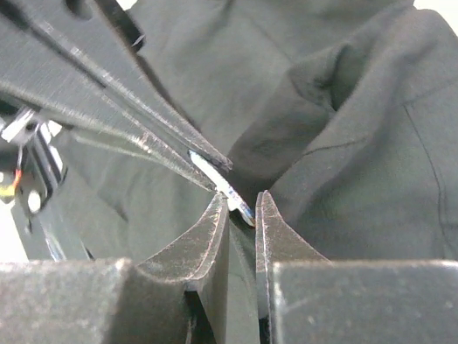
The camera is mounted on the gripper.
What is the remaining forward travel for the fingers to reach the black cloth seen at (336,91)? Answer in metres. -> about 0.089 meters
How far do I need to slide sideways to line up with the black cloth seen at (336,91)? Answer in metres. -> 0.055 meters to the right
